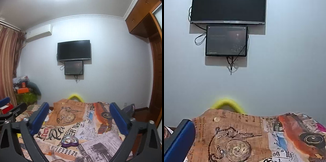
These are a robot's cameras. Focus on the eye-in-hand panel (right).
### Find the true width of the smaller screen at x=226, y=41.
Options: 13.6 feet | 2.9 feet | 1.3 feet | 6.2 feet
1.3 feet

